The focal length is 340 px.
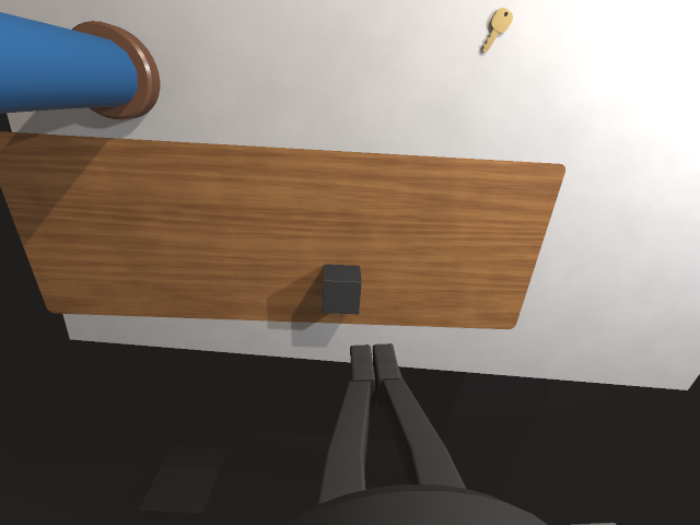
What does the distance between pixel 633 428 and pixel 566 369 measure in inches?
60.89

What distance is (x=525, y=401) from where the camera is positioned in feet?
4.963

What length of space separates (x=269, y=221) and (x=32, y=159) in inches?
11.25

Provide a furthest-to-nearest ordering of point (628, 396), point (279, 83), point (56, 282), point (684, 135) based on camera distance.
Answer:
point (628, 396) > point (56, 282) > point (684, 135) > point (279, 83)

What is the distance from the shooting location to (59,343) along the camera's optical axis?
4.345ft

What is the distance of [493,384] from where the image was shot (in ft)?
4.802

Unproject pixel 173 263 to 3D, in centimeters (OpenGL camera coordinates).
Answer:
(-24.3, -0.1, -46.8)

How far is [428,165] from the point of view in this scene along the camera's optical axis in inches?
16.50

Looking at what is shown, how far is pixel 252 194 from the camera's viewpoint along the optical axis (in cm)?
43.0

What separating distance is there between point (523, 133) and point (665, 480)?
2.380 m

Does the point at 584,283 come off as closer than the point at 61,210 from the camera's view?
No

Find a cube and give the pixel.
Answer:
(341, 289)

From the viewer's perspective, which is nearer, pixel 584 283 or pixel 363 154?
pixel 363 154

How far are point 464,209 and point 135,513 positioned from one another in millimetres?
2342

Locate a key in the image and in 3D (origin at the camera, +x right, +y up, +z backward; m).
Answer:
(498, 25), at (0.155, 0.248, -0.356)

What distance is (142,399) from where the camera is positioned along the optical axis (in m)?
1.459

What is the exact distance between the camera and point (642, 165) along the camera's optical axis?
42.5 cm

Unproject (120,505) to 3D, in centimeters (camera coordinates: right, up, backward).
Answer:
(-119.6, -127.1, -177.4)

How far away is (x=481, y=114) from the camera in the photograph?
0.396 metres
